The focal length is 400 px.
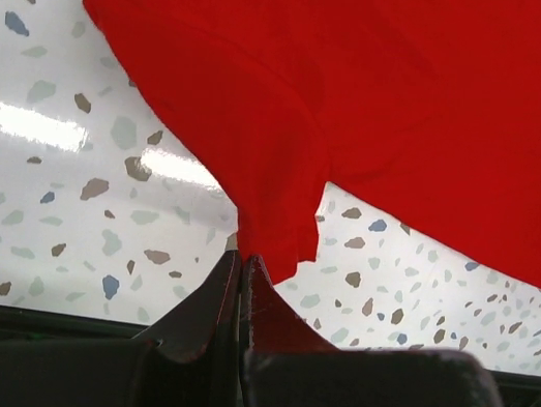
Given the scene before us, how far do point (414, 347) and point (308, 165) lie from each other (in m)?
0.261

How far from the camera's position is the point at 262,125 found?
29.8 centimetres

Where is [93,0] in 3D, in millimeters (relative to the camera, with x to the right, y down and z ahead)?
(-108, -124, 240)

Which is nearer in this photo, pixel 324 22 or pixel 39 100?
pixel 39 100

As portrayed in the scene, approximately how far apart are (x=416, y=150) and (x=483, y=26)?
4.53 inches

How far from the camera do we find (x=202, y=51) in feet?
0.888

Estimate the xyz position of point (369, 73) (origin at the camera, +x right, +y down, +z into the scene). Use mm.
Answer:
(79, -104, 317)

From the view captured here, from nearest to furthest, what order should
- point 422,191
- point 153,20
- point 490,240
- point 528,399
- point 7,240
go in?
point 153,20 → point 7,240 → point 422,191 → point 490,240 → point 528,399

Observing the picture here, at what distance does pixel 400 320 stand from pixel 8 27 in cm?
42.0

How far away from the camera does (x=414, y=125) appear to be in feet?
1.134

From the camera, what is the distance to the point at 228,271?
0.389ft

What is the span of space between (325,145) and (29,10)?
8.69 inches

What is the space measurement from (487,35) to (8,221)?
0.403 meters

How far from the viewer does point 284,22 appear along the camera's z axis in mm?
284

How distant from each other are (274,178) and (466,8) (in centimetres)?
20.8

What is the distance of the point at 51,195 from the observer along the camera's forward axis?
0.281 m

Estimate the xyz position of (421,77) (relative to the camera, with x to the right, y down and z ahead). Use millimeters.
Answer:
(125, -105, 332)

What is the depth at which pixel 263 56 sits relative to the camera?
0.288m

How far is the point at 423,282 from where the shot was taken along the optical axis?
0.417 m

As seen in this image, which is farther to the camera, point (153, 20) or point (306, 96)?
point (306, 96)

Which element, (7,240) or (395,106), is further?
(395,106)

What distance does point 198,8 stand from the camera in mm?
263

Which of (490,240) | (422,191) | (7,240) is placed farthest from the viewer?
(490,240)
